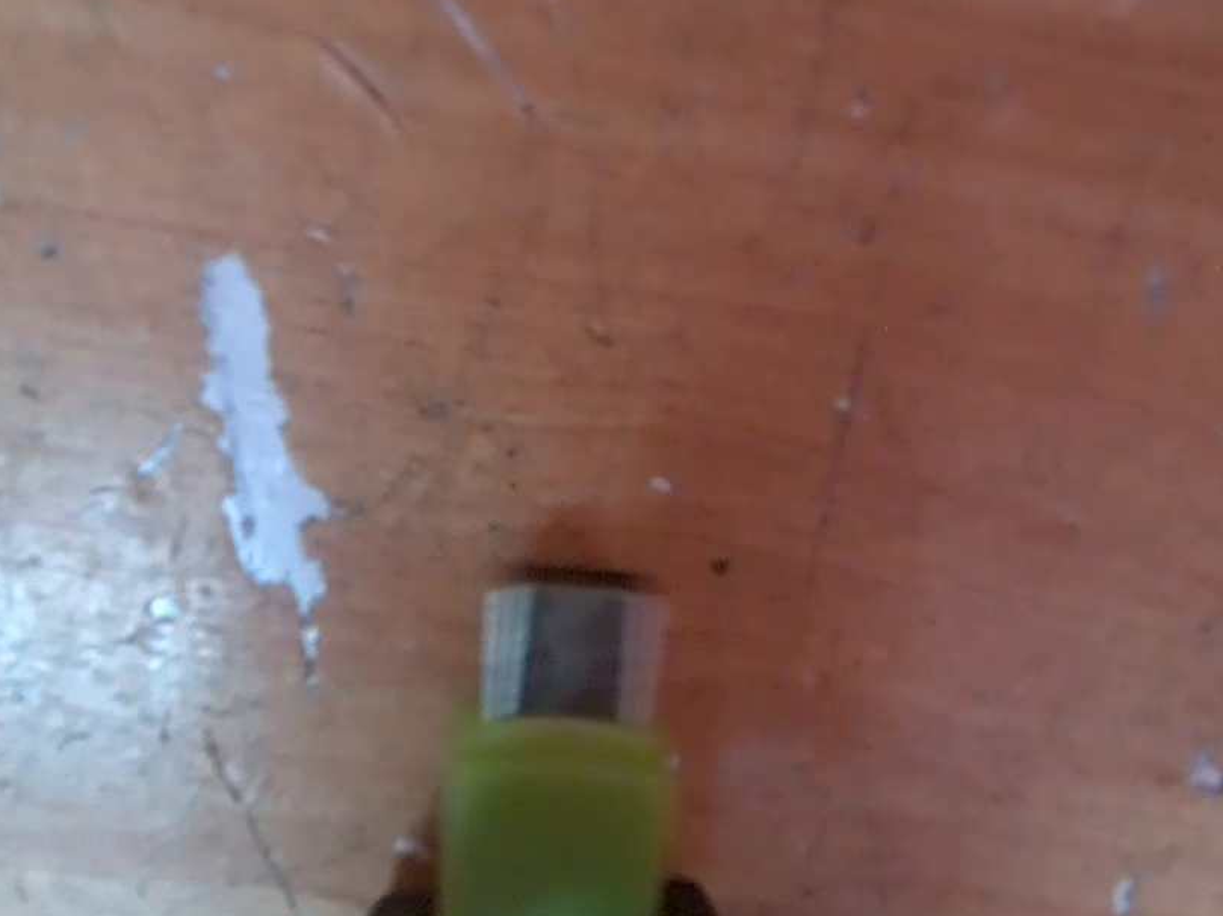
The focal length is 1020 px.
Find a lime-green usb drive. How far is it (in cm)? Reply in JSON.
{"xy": [558, 786], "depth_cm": 8.3}
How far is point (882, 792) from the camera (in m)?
0.10
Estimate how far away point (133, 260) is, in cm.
7.9
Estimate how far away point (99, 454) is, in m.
0.08
